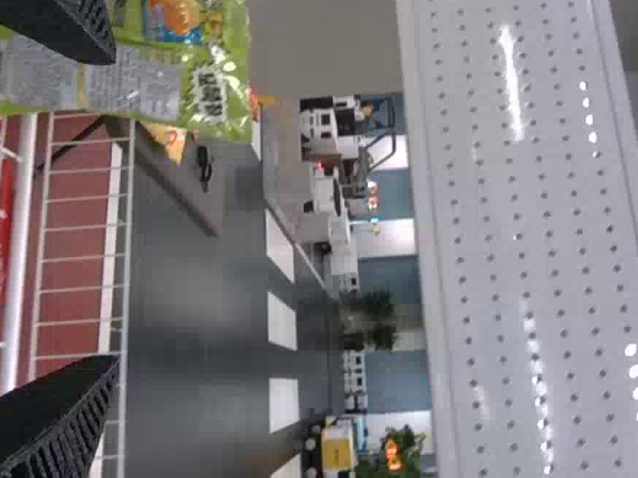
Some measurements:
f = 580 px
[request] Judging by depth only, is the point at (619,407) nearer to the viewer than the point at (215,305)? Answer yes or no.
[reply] Yes.
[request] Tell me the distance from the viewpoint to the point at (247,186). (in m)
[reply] Approx. 5.37 m.
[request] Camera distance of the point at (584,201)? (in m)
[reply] Approx. 0.46 m.
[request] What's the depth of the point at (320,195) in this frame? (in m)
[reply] Approx. 7.43 m.
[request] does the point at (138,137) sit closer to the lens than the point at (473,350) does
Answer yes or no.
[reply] No.
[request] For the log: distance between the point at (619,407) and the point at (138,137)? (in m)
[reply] Approx. 1.04 m.
